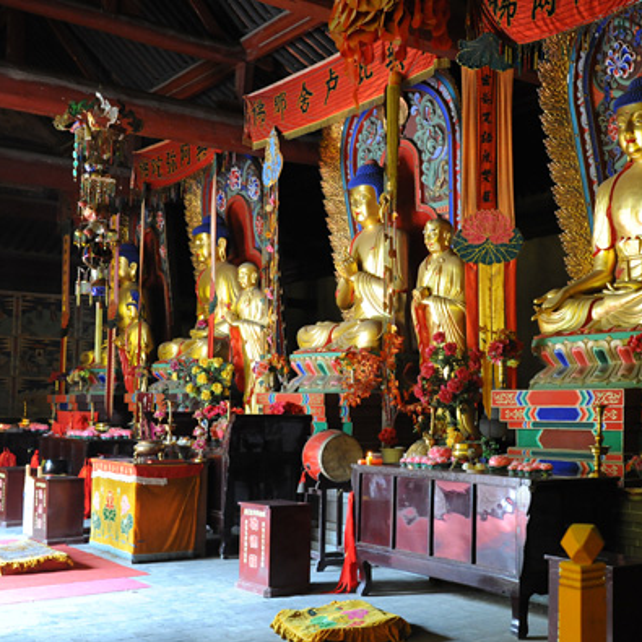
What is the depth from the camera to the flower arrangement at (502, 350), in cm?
600.0
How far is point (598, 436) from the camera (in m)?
4.77
